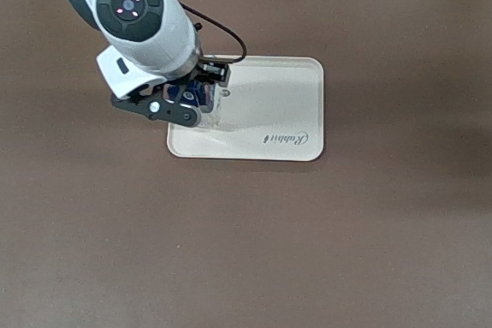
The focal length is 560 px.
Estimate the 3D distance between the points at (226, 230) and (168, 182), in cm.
14.5
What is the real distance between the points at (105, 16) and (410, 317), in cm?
75.7
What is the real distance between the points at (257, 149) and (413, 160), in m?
0.304
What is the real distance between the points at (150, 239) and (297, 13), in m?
0.557
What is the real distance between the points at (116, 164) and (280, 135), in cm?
32.5
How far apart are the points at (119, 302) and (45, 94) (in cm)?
44.5
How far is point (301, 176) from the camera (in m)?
1.083
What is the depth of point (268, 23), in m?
1.204
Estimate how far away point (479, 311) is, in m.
0.993
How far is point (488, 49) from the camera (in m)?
1.172
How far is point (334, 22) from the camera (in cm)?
119.7
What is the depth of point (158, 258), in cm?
104.0
